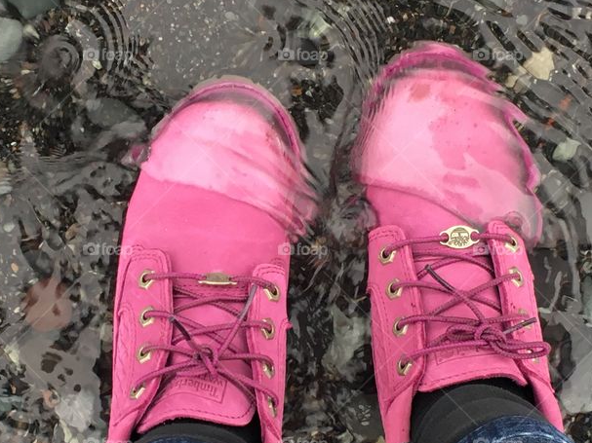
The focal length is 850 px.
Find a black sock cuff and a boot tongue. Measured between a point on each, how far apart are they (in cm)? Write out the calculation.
Black sock cuff: at (213, 437), depth ≈ 41.0 cm
Boot tongue: at (464, 283), depth ≈ 46.7 cm
Offset in the image plane ≈ 15.4 cm
Depth offset = 46.7 - 41.0 = 5.7 cm
Straight-line distance = sqrt(offset in the image plane^2 + depth offset^2) = sqrt(15.4^2 + 5.7^2) = 16.4 cm
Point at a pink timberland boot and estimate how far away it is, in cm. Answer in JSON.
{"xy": [447, 238], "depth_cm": 47.2}
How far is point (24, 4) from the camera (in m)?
0.47
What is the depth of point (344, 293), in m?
0.49
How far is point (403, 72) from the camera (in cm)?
47.8
